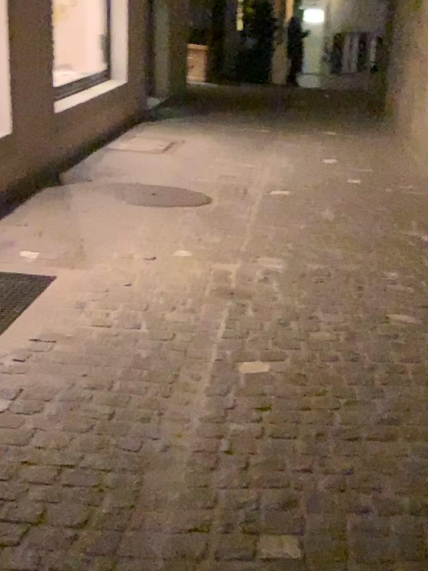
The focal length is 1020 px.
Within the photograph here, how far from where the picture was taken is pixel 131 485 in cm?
277

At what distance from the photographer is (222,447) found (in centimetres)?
301

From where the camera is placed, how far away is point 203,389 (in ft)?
11.3

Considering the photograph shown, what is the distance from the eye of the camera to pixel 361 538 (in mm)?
2512

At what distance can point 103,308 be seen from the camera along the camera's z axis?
4.21 meters

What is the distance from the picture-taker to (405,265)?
489 centimetres

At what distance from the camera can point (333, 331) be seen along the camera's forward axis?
3.98 meters

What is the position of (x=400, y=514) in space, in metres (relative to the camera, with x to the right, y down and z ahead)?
(0.49, 0.60, 2.62)

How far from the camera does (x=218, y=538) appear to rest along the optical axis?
2528mm

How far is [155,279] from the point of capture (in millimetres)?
4599
